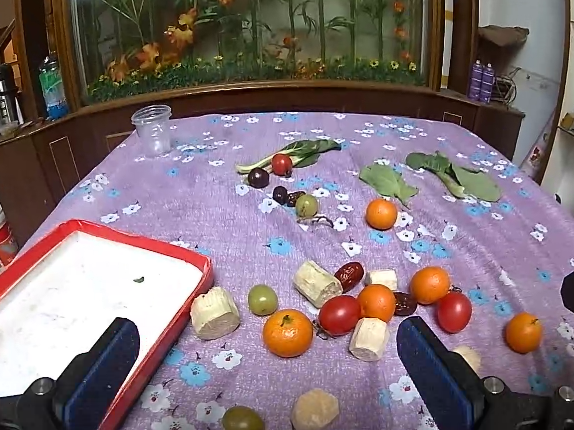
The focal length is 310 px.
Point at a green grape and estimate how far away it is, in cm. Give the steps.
Location: (261, 301)
Endpoints: (262, 284), (262, 315)
Span in pixels = 315 − 284 = 31 px
True span ≈ 2.5 cm
Depth = focal length × true span ÷ span in pixels = 310 × 2.5 ÷ 31 = 25.0 cm
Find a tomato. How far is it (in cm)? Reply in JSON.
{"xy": [452, 314], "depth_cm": 20.4}
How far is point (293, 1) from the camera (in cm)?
110.6
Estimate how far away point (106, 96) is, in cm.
121.6
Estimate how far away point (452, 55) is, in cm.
129.2
